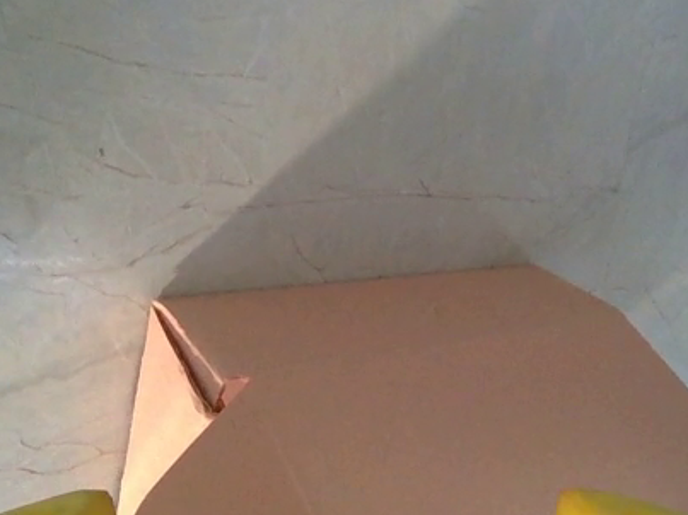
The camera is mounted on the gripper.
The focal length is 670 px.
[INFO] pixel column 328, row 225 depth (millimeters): 185
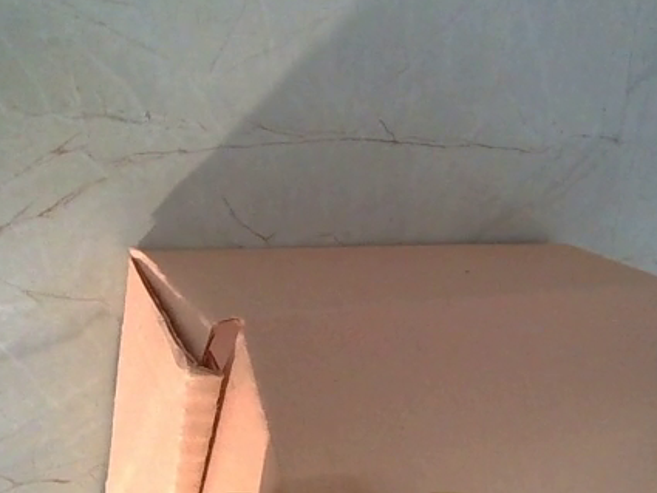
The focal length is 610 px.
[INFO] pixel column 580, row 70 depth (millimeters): 177
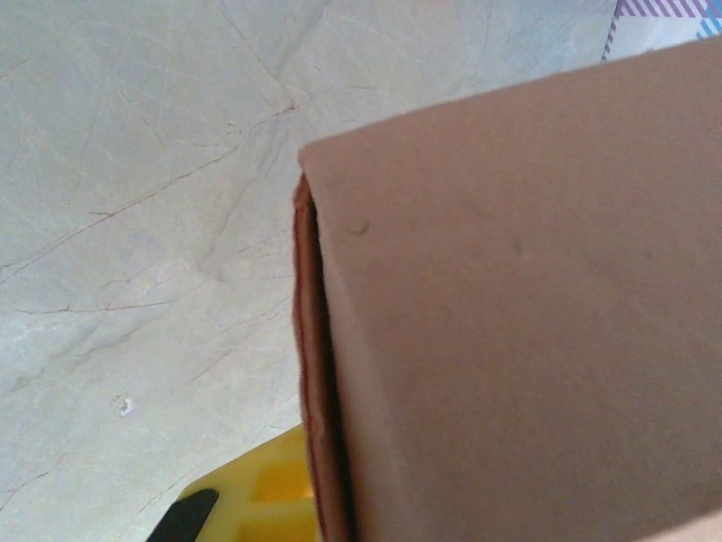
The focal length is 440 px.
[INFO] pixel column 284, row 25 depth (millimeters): 191
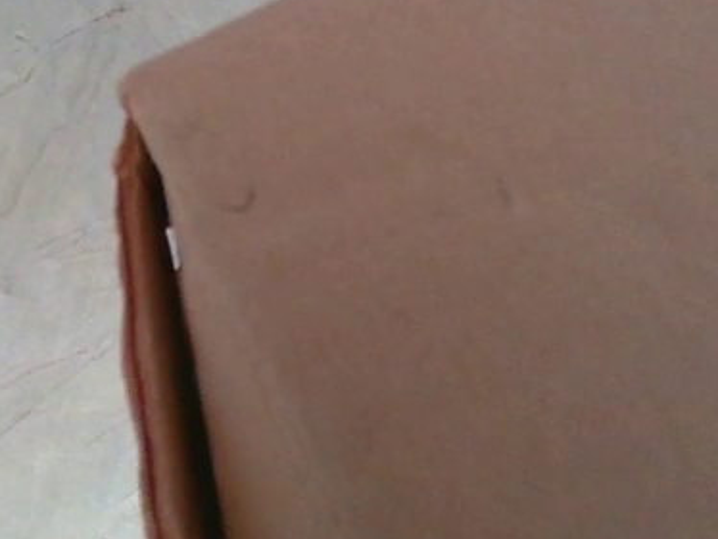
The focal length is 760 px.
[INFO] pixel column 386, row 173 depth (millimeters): 65
